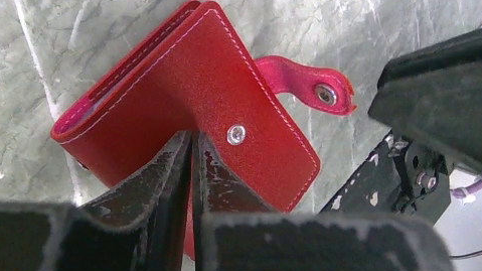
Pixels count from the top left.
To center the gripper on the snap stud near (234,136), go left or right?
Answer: right
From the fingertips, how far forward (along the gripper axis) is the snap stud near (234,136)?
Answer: 0.9 centimeters
